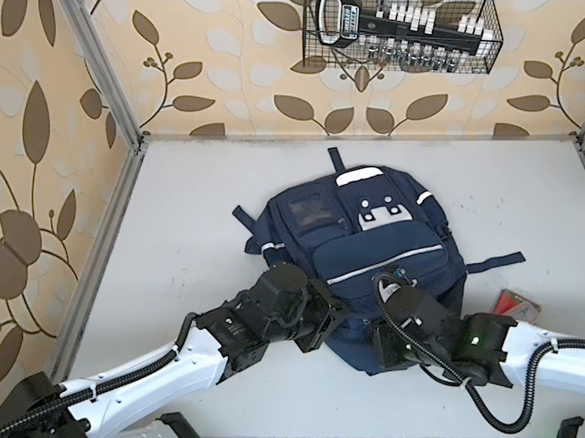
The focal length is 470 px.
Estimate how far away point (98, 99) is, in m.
1.127
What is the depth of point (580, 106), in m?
1.182
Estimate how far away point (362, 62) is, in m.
1.112
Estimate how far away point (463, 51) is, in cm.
87.5
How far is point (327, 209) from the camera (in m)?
1.023
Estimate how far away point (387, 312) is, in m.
0.607
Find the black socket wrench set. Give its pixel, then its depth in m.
(398, 35), 0.873 m
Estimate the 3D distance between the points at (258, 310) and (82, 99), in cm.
70.8
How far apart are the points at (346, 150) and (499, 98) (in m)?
0.402
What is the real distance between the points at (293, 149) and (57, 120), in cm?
52.7
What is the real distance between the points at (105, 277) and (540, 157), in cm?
105.0
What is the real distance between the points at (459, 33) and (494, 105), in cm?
40.0
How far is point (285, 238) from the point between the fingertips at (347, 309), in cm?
21.9
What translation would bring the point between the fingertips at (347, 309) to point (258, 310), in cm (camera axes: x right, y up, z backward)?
-12.5, 4.6, 18.0
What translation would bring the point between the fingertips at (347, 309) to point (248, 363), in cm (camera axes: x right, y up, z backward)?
-13.5, -1.7, 20.1
